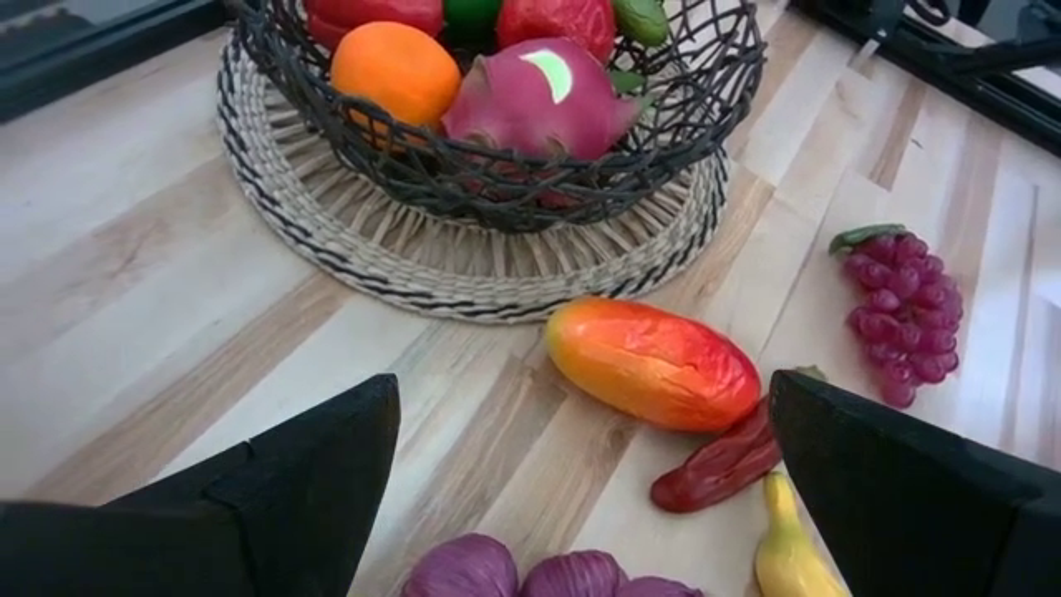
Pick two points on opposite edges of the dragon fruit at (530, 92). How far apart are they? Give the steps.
True size ~ 10.1 cm
Endpoints: (463, 78), (635, 115)
Size in the image = sqrt((635 - 463)**2 + (115 - 78)**2) = 176 px
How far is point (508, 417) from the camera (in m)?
0.292
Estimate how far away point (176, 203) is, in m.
0.312
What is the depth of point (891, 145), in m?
0.504
